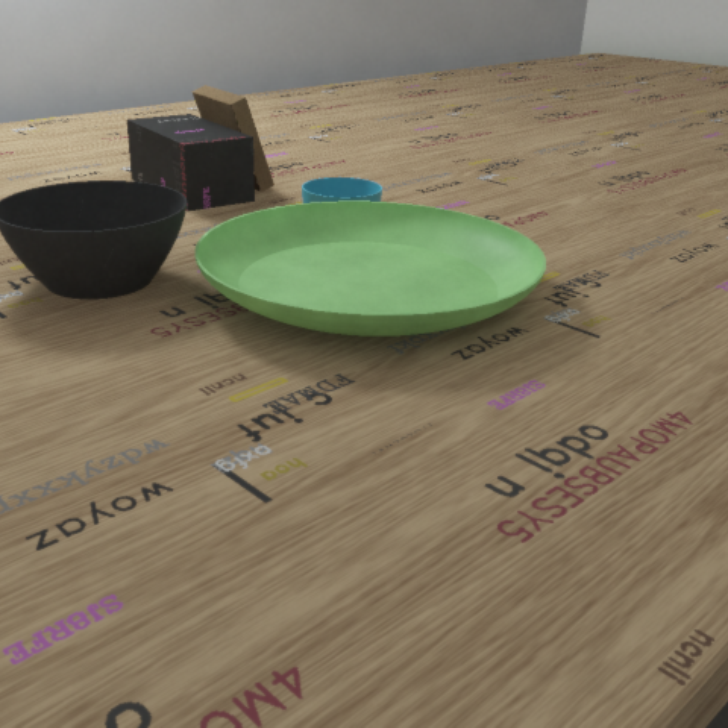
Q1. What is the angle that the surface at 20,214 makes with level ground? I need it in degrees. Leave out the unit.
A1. 70

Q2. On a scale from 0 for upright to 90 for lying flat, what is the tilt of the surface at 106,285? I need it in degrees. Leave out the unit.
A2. 34

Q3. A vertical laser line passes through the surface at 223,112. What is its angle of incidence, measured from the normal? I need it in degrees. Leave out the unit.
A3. 71

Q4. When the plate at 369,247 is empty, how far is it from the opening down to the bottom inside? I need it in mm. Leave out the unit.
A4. 20

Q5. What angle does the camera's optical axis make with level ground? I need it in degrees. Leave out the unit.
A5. 26

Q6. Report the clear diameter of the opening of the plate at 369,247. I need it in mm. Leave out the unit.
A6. 182

